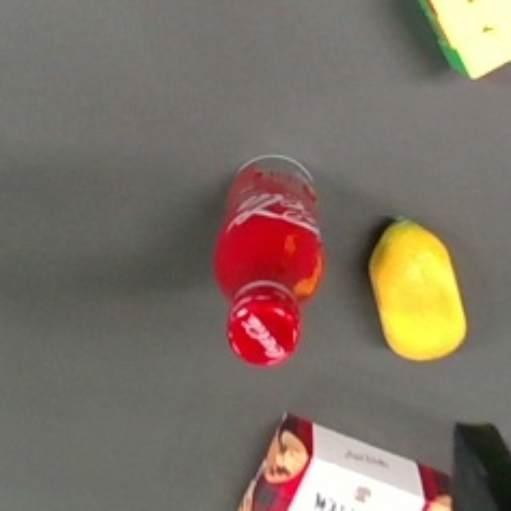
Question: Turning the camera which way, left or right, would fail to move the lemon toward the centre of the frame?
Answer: left

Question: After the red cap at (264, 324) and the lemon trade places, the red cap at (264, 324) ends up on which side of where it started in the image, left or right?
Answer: right

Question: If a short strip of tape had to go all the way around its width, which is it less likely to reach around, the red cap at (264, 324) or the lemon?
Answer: the lemon

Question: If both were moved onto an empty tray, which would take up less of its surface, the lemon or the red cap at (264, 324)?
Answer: the red cap

